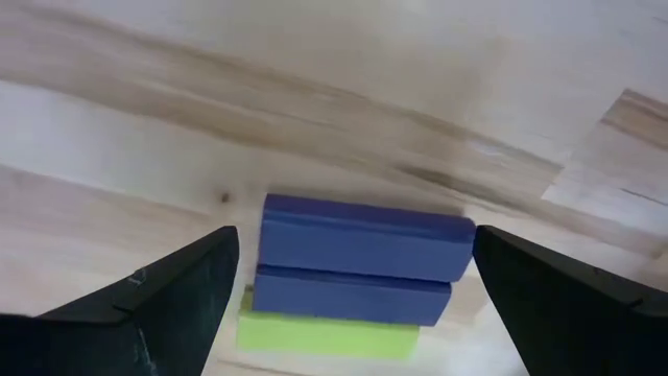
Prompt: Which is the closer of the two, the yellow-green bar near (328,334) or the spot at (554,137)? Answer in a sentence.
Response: It looks like the spot at (554,137) is nearer.

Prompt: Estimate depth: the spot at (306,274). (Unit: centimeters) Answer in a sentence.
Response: It's roughly 12.5 cm from the lens.

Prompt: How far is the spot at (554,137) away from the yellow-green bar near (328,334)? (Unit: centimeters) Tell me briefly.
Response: Around 11.4 cm, point to point.

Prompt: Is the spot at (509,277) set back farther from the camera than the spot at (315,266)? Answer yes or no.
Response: No.

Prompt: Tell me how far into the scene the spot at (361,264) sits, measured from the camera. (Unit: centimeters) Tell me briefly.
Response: Estimated at 12.1 cm.

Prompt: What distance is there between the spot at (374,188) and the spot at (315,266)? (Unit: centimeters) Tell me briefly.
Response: Straight line: 3.5 cm.

